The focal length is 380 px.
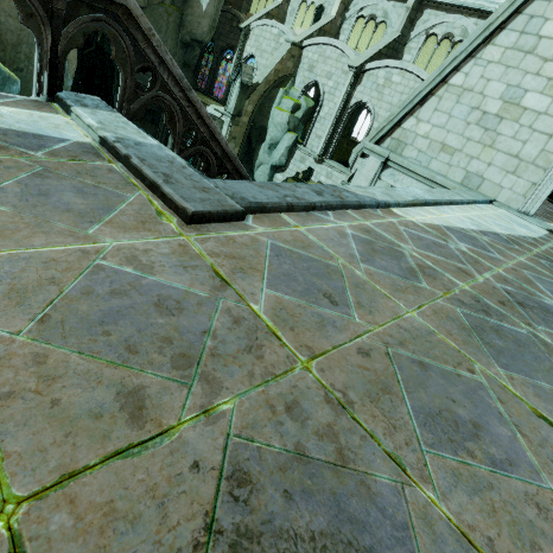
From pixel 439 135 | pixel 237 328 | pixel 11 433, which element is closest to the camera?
pixel 11 433

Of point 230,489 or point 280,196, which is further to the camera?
point 280,196

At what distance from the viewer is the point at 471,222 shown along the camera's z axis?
21.2 feet

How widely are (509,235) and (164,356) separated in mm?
6722

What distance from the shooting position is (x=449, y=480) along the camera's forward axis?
1.66 metres

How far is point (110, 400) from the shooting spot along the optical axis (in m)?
1.34

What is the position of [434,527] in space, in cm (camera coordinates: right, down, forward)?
(56, 89, 145)

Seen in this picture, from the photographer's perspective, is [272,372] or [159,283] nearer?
[272,372]

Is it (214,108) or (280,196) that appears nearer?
(280,196)

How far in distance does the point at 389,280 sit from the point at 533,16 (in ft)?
29.3

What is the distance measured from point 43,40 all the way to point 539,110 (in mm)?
9578

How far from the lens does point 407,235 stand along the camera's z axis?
4.47 metres

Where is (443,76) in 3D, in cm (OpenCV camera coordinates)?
(407, -494, 950)

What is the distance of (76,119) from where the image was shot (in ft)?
12.0

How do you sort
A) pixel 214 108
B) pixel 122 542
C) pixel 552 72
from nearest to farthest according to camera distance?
pixel 122 542
pixel 552 72
pixel 214 108

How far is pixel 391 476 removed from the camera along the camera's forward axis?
5.10 feet

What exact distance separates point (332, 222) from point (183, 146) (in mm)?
2951

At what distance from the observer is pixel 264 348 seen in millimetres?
1892

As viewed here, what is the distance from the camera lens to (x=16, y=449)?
1.09m

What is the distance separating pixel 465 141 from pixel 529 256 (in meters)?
4.97

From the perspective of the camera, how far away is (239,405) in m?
1.55

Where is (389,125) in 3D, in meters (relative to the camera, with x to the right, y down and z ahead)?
(3.07, -4.17, 10.54)

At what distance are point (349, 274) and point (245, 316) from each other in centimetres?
121
